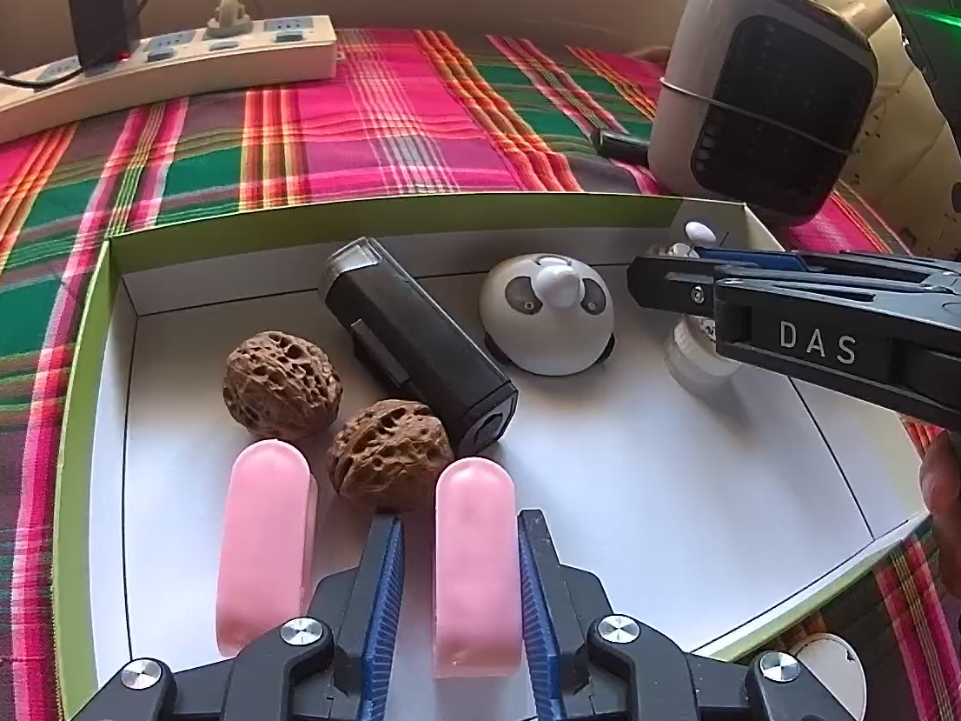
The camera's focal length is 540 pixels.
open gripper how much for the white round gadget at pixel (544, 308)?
Approximately 4.3 cm.
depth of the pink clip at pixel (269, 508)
Around 10.4 cm.
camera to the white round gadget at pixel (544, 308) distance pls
15.8 cm.
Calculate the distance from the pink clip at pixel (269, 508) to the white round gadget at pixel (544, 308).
Around 9.8 cm, point to point.
